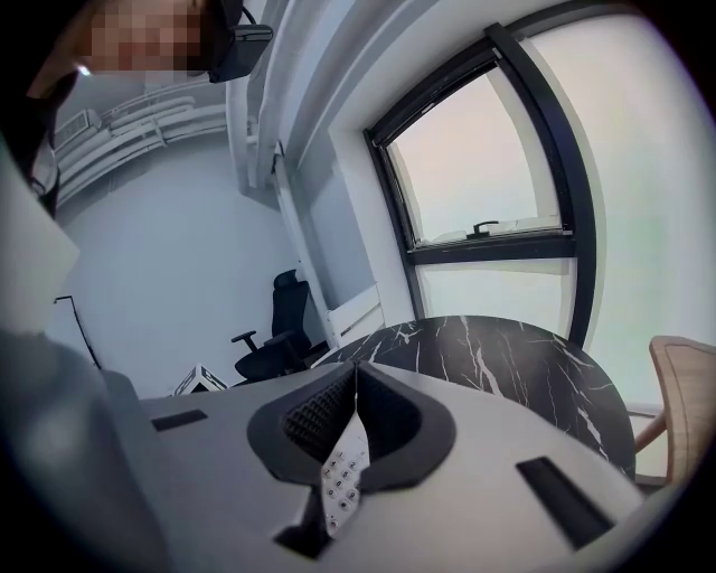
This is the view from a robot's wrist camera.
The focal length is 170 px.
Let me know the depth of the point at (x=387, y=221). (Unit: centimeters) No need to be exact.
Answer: 103 centimeters, roughly.
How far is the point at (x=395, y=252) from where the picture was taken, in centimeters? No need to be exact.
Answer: 106 centimeters, roughly.
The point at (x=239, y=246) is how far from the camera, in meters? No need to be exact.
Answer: Approximately 1.53 meters.
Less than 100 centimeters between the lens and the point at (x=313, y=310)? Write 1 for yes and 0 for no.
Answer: 0
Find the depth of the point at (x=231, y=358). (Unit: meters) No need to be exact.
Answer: I'd say 1.48 meters.
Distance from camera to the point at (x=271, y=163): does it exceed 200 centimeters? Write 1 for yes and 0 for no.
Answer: 0
